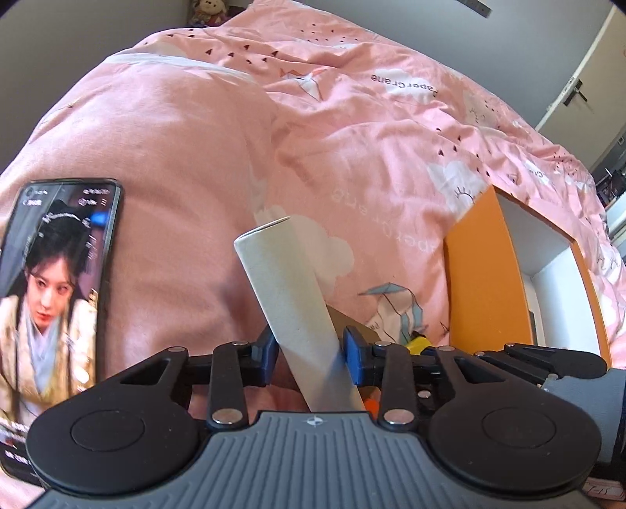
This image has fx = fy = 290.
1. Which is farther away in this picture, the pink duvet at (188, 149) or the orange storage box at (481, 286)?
the orange storage box
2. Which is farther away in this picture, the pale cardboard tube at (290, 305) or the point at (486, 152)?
the point at (486, 152)
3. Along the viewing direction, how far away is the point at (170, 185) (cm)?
15.2 cm
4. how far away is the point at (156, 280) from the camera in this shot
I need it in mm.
125 mm
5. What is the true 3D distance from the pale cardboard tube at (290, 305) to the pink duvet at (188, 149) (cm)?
12.8 cm
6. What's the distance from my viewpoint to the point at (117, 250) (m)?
0.119 m
